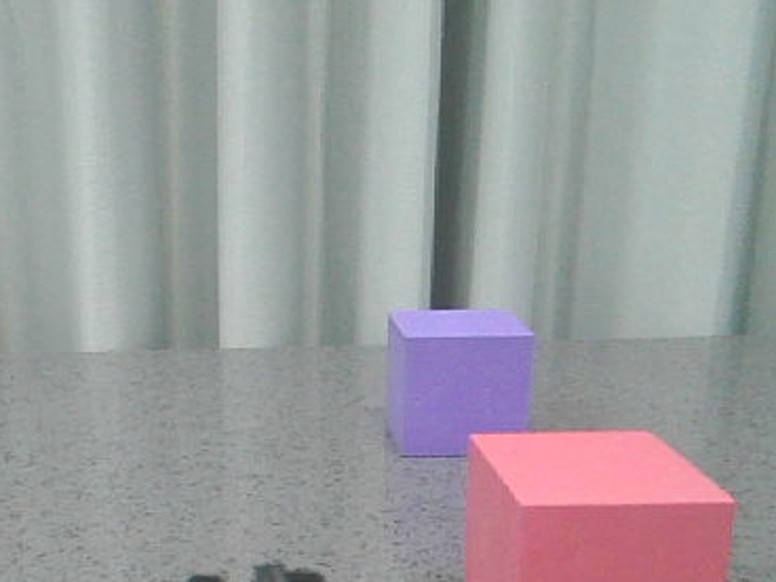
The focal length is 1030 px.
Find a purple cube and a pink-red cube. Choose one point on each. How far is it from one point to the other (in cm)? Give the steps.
Purple cube: at (460, 363), depth ≈ 48.4 cm
Pink-red cube: at (599, 538), depth ≈ 28.8 cm
Gap in the image plane ≈ 5.7 cm
Depth gap = 48.4 - 28.8 = 19.6 cm
Total distance = √(gap in the image plane² + depth gap²) = √(5.7² + 19.6²) = 20.4 cm
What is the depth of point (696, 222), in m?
0.72
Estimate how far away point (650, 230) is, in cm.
73.2
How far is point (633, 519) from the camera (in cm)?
28.6
